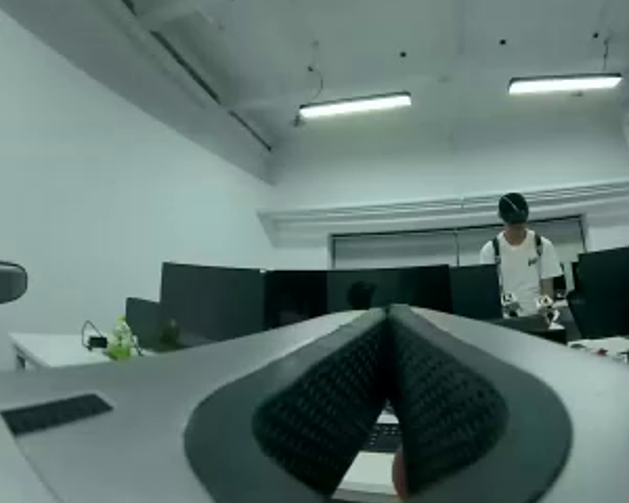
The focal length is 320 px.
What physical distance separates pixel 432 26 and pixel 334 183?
2.53 meters

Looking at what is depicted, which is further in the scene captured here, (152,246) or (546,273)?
(152,246)

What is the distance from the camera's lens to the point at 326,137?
4503 millimetres

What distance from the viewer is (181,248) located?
3277 millimetres

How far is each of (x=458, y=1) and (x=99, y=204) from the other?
3497 millimetres

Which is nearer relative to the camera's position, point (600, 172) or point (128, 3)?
point (128, 3)

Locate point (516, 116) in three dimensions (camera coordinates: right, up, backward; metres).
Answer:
(2.624, 1.662, -3.294)

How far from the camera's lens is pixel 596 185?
277.0 cm

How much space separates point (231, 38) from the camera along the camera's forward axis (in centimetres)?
284.4

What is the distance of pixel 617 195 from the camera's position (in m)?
2.87

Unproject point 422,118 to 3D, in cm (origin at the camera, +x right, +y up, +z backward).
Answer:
(140.7, 173.2, -375.4)

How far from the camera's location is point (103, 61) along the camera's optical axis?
227.8 cm

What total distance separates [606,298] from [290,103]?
3.96 meters

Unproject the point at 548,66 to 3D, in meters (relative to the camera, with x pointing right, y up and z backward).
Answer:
(2.427, 1.839, -2.316)

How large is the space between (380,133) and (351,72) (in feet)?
3.85

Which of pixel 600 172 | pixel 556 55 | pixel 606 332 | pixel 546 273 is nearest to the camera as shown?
pixel 606 332

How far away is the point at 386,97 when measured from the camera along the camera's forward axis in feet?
8.85

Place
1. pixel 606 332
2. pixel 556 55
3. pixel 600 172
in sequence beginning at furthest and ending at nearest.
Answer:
pixel 600 172, pixel 556 55, pixel 606 332

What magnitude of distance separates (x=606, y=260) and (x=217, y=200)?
3.69 m

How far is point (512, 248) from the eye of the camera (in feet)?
5.83

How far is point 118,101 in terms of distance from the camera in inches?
97.44

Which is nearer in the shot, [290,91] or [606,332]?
[606,332]

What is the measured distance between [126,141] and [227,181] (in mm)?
1471
